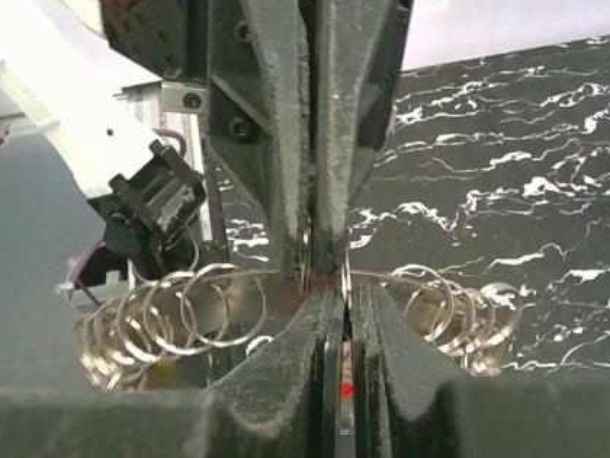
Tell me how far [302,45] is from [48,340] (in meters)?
0.512

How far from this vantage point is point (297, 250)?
130mm

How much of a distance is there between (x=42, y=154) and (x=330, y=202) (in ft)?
2.302

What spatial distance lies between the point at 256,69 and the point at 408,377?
11.8 cm

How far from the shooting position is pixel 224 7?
0.167 m

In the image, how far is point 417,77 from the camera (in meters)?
0.781

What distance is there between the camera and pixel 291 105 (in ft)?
0.446

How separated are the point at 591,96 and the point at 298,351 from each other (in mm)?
762

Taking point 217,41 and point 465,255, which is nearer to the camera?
point 217,41

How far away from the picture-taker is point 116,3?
0.285 m

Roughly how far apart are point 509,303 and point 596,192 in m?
0.192

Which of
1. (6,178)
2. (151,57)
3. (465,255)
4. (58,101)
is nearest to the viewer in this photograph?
(151,57)

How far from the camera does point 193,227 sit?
0.627 m

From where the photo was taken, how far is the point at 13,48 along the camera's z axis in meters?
0.425

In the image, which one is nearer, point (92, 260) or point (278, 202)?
point (278, 202)

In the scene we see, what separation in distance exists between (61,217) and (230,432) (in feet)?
2.242

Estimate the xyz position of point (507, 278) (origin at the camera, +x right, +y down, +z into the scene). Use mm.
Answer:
(204, 50, 558)

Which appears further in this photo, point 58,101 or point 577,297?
point 577,297

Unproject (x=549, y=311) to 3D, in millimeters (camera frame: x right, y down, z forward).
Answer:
(235, 80, 529)

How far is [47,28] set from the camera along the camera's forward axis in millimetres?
441

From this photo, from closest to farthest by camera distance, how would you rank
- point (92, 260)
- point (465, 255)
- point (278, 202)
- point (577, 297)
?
point (278, 202) → point (577, 297) → point (465, 255) → point (92, 260)

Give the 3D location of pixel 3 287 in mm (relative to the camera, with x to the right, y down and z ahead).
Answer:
(-307, 59, 615)

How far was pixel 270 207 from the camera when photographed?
152 mm
